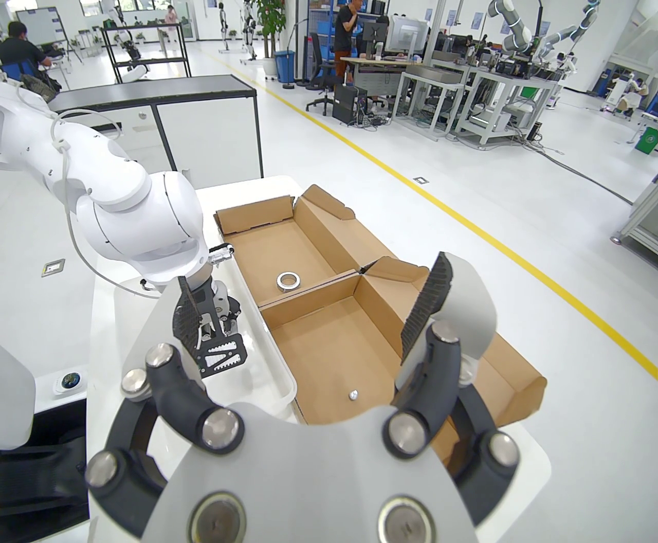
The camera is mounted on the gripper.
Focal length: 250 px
i need the depth for pixel 403,44
Tell me briefly.
Somewhere near 3.44 meters.
How far away from the viewer does pixel 274,61 sit? Tell me briefly.
Close to 5.25 meters.
What depth does the camera see pixel 389,401 at? Tell me briefly.
I'd say 0.39 meters.
What's the z-distance of pixel 133,16 from the camera? Tell me briefly.
Pixel 133,16 sits about 4.24 meters away.
Now determine: pixel 259,30 or pixel 523,259, which is farther from the camera? Tell me briefly.
Probably pixel 259,30.
